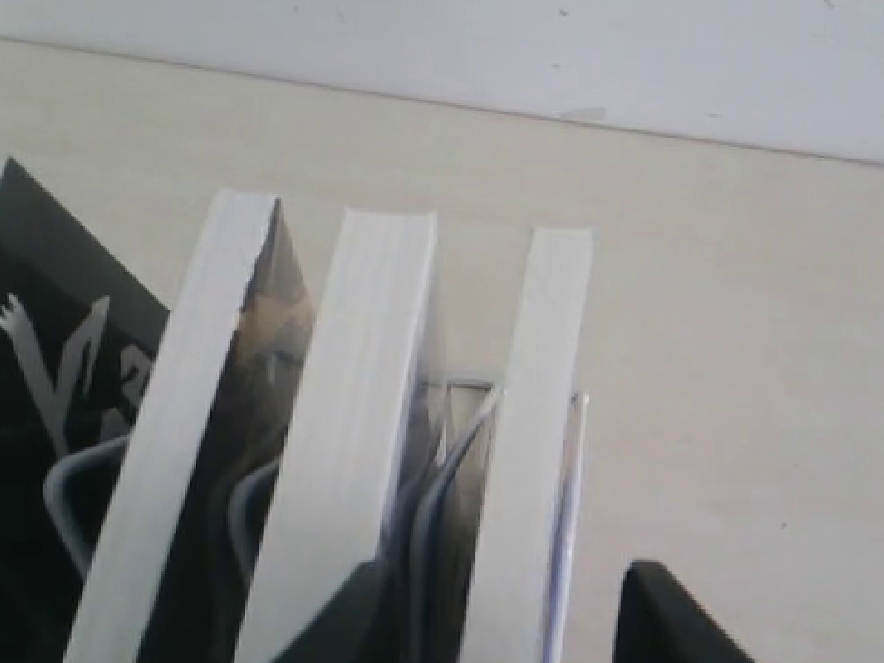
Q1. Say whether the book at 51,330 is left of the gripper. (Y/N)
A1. Y

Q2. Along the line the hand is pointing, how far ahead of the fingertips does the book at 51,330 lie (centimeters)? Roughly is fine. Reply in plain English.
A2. 8 cm in the pointing direction.

